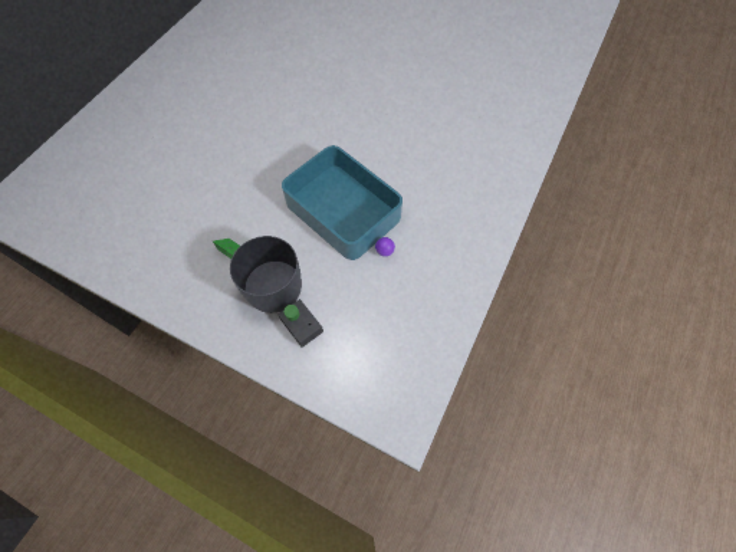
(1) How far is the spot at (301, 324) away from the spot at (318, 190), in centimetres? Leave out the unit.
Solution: 32.4
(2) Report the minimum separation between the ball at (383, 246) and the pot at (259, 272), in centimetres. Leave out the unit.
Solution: 15.8
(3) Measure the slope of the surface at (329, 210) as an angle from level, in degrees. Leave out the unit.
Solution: 0
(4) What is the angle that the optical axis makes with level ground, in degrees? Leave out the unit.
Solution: 64
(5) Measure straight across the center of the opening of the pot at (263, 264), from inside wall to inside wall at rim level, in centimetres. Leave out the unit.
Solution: 11.7
